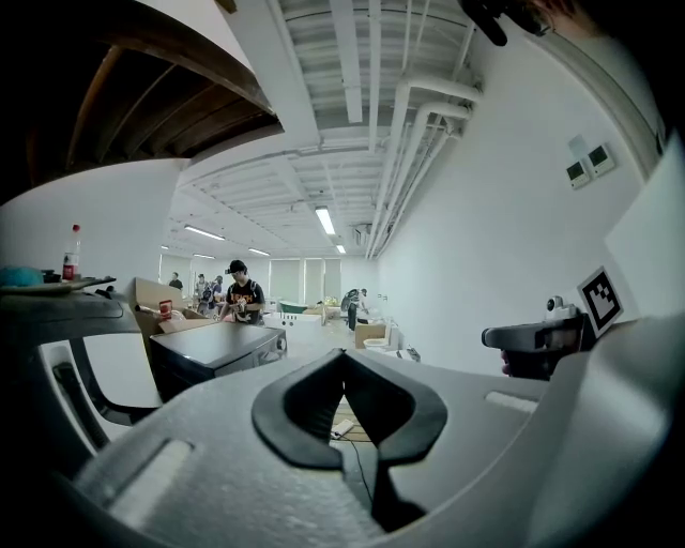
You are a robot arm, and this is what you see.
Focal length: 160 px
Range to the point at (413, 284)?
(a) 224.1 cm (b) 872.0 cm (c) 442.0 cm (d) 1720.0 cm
(a)

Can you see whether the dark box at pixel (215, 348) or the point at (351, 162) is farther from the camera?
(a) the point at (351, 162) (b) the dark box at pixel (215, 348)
(a)

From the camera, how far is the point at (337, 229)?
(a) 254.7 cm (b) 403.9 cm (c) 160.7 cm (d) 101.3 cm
(b)

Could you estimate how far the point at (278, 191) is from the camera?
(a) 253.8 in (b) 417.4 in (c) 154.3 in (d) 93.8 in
(d)

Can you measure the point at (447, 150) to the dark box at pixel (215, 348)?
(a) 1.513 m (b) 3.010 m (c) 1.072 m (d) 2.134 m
(d)

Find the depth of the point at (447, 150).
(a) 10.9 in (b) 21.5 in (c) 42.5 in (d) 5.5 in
(c)

